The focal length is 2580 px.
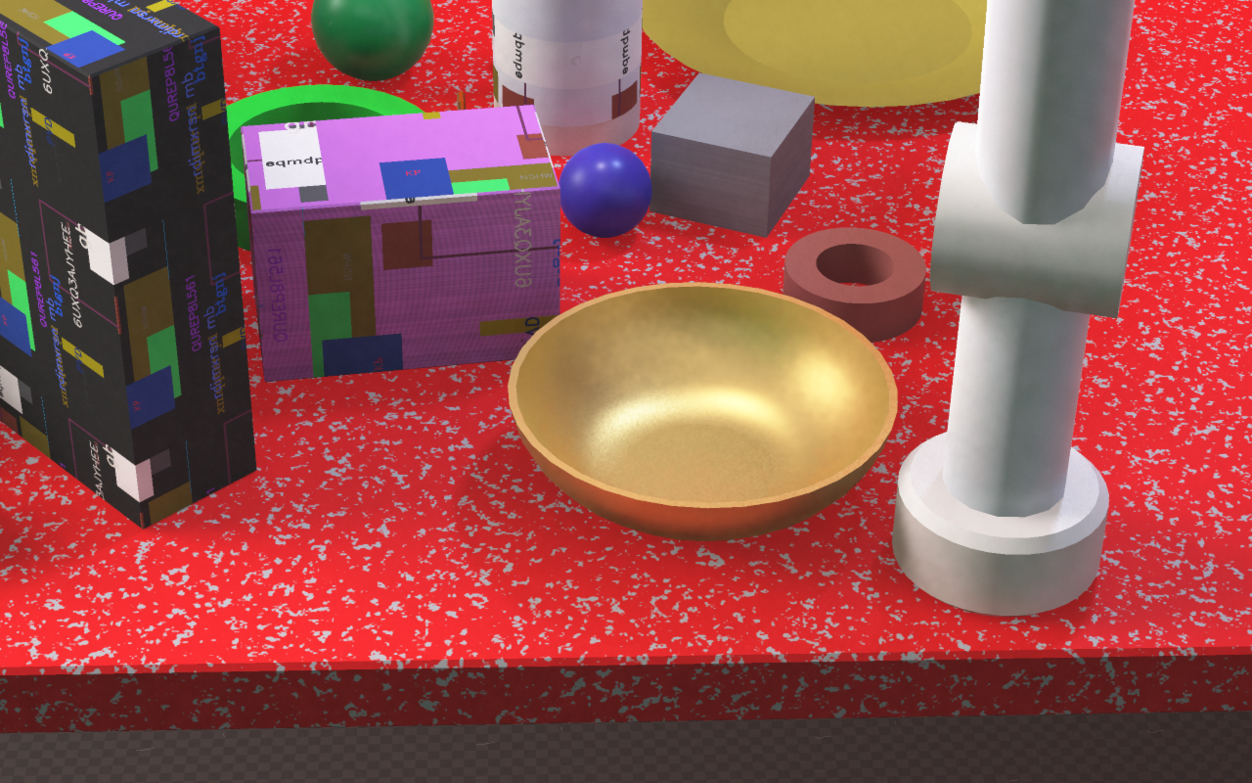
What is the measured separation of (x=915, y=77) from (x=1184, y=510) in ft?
1.08

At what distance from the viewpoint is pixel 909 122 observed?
46.53 inches

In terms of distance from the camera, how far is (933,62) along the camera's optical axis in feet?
4.01

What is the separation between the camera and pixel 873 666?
2.894ft

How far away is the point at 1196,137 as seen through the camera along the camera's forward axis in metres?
1.18

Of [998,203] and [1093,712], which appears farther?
[1093,712]

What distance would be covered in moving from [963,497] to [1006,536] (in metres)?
0.02

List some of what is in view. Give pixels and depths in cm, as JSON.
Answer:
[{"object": "ball", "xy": [604, 190], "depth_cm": 107.0}, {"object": "block", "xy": [732, 154], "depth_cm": 108.2}]

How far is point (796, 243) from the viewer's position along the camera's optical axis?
1060 millimetres

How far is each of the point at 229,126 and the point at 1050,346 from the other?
1.401ft

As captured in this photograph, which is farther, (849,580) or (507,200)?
(507,200)

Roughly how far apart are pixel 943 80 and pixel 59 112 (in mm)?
483

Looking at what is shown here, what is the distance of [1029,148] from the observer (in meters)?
0.79

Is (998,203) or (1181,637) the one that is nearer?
(998,203)

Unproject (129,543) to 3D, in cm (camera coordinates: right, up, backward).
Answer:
(-17.8, -5.4, -92.3)

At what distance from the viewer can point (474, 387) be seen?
1.00m

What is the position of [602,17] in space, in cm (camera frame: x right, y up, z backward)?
(-1.0, 16.2, -111.6)

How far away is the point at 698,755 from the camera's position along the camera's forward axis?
188.9cm
